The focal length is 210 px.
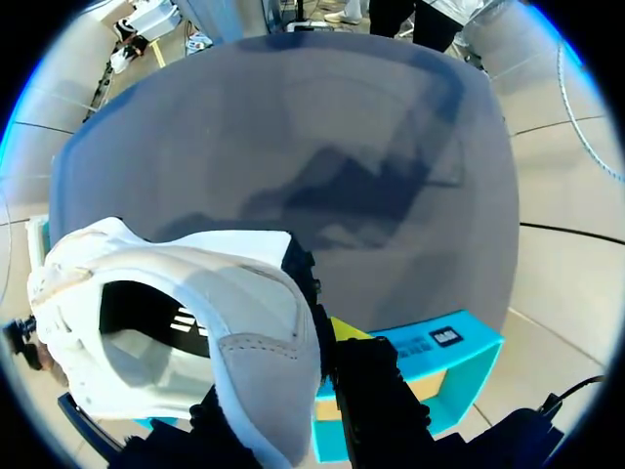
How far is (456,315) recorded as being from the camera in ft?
1.136

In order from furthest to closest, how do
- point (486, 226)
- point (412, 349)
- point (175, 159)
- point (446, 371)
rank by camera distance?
point (446, 371) → point (486, 226) → point (175, 159) → point (412, 349)

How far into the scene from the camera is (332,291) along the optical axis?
13.43 inches

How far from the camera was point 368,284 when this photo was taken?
341 mm

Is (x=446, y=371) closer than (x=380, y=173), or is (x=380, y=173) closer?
(x=380, y=173)

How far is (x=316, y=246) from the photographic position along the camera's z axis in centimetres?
33.1

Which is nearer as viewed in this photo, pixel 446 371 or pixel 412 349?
pixel 412 349

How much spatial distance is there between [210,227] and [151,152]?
8.57 inches

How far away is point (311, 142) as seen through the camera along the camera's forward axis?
309 millimetres

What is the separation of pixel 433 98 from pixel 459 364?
2.017 feet

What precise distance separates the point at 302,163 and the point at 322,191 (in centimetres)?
5.6

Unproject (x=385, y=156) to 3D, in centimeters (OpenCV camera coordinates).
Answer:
(12.6, -14.0, 31.5)

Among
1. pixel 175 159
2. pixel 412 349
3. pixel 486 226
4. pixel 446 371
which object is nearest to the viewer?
pixel 412 349

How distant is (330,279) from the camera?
338 millimetres

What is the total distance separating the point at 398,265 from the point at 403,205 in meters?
0.104

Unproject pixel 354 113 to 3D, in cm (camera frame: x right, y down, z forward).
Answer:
(7.6, -21.7, 30.4)

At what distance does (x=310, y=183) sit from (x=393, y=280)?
22.0 cm

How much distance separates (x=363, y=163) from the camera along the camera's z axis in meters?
0.316

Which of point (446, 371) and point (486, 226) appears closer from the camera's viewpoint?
point (486, 226)

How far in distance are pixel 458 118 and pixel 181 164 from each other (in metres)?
0.571

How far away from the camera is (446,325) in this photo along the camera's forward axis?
0.319 m

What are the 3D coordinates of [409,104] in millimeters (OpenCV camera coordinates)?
(190, -261, 301)

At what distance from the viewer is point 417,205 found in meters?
0.326
